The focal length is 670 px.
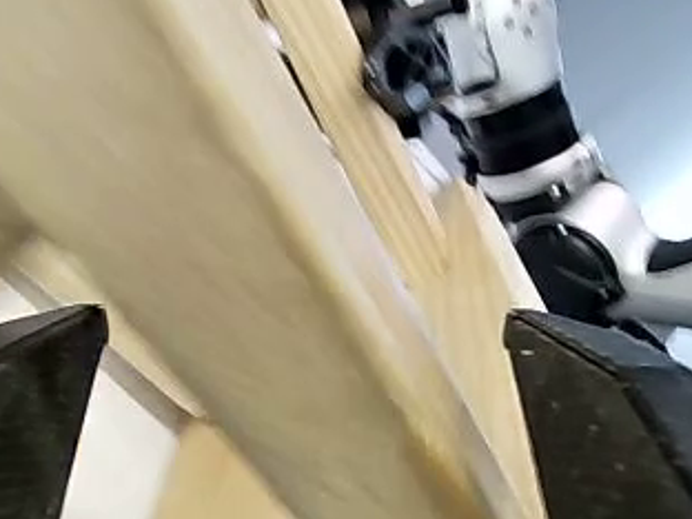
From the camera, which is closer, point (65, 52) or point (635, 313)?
point (65, 52)

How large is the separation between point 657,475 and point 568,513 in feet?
0.063

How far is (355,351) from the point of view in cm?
7.5

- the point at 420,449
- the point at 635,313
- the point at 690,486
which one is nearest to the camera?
the point at 690,486

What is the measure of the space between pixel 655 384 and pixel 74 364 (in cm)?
6.9

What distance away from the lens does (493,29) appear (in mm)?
358

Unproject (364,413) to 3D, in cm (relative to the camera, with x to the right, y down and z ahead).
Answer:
(0.2, 1.8, 7.9)

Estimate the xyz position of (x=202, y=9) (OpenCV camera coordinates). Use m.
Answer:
(-0.014, -0.024, 0.065)

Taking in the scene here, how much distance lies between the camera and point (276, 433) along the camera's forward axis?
82 millimetres

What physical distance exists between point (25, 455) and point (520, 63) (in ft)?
1.126

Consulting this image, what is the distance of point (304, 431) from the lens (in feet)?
0.266

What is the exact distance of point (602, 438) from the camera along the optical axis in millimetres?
72

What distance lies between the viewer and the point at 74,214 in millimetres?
69

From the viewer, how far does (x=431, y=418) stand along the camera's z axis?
0.272 ft

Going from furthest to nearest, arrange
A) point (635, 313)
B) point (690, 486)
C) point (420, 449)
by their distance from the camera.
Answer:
point (635, 313), point (420, 449), point (690, 486)

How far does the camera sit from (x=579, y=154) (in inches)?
15.75

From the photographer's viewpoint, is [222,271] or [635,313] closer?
[222,271]

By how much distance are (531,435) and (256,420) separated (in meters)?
0.036

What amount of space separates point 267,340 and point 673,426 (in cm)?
4.1

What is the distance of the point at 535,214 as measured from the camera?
403mm

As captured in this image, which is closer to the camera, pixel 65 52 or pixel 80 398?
pixel 65 52

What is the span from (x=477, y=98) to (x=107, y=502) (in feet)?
0.899

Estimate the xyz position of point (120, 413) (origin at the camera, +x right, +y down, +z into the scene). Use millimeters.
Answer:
(-89, 61, 262)
